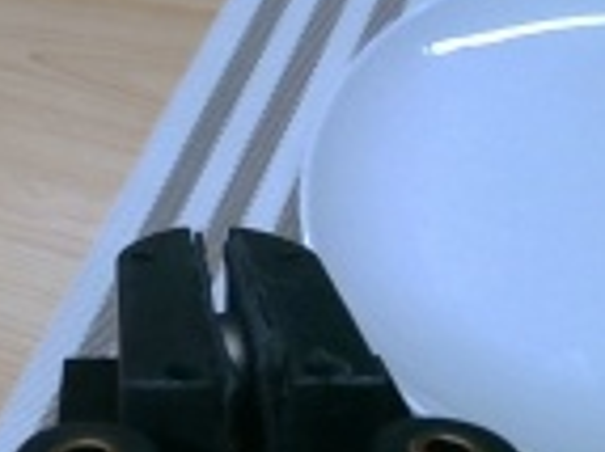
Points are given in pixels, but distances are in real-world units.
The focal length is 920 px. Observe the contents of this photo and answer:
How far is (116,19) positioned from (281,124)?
9.6cm

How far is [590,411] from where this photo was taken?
10.57 inches

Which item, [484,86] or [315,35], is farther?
[315,35]

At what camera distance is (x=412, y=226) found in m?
0.306

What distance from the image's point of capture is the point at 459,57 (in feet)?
1.108

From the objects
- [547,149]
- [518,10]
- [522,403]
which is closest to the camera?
[522,403]

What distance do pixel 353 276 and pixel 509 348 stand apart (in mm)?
49

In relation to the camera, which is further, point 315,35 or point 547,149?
point 315,35

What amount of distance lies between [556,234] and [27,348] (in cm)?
17.3

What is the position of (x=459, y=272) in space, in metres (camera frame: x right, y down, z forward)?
(0.047, 0.014, 0.297)

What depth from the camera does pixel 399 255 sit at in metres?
0.299

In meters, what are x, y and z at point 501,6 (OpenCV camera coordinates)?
(0.068, -0.078, 0.343)

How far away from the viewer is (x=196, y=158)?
0.337m

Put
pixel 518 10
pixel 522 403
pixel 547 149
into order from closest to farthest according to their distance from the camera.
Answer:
1. pixel 522 403
2. pixel 547 149
3. pixel 518 10

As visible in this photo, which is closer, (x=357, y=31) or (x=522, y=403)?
(x=522, y=403)

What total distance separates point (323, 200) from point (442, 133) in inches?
2.07

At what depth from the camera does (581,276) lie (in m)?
0.294

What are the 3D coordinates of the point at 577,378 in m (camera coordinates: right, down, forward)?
(0.075, 0.043, 0.276)

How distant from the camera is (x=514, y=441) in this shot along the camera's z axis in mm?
253

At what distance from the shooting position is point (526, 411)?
26.6 cm

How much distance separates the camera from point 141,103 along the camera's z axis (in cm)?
35.5

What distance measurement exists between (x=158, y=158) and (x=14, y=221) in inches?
2.30

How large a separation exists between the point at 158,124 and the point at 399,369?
0.140 metres
